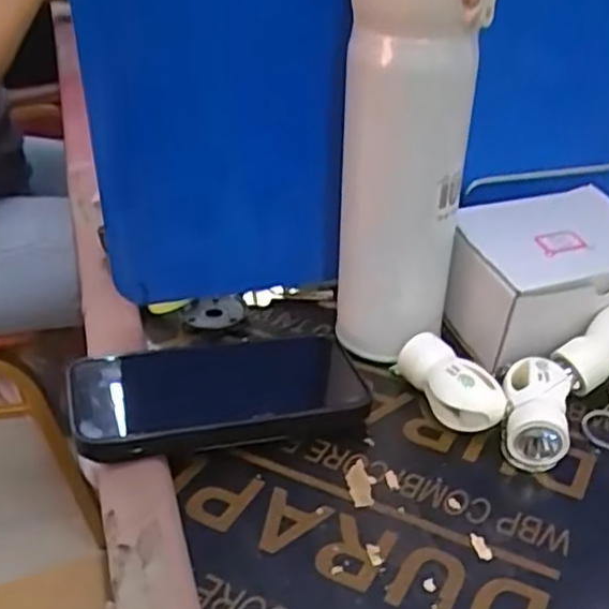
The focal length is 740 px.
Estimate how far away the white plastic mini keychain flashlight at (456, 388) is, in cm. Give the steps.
Edges: (402, 347), (497, 424)
Actual size ≈ 6.7 cm
Size in pixels = √((497 − 402)² + (424 − 347)²) = 122 px
Depth = focal length × actual size ÷ size in pixels = 740 × 6.7 ÷ 122 = 40.6 cm
